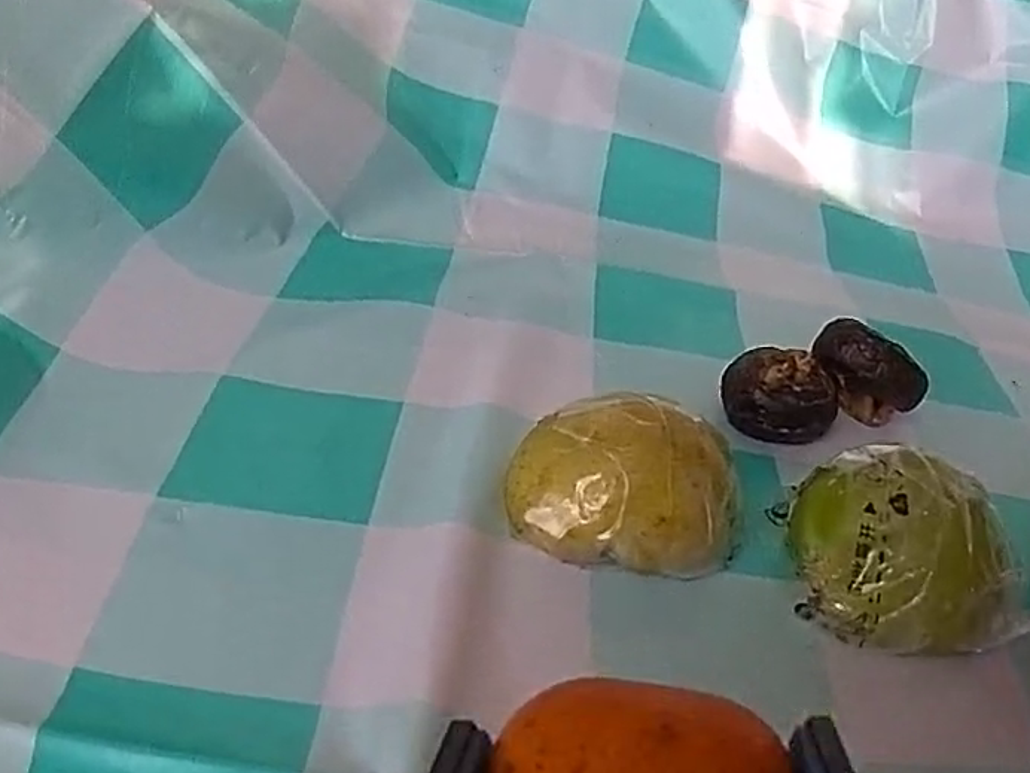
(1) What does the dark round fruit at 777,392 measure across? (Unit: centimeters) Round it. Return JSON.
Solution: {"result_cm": 4}
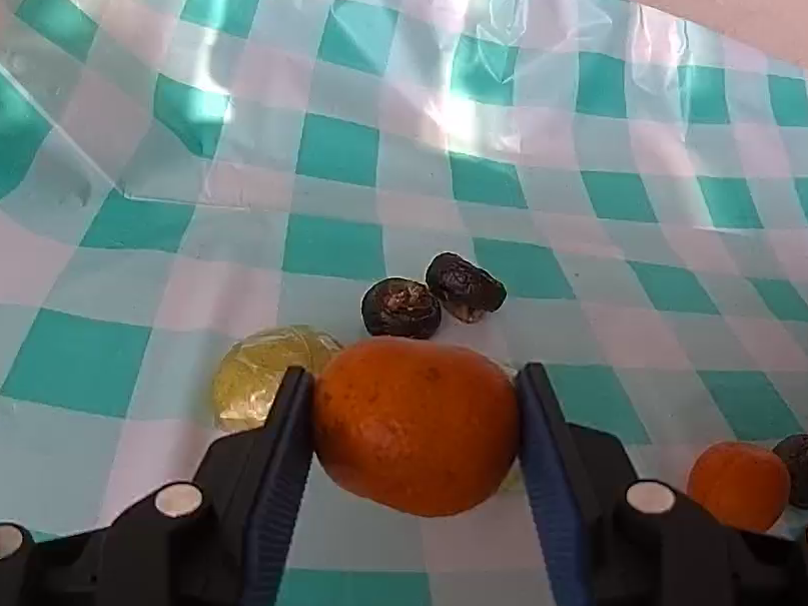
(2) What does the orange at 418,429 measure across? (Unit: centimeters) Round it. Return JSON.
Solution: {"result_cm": 4}
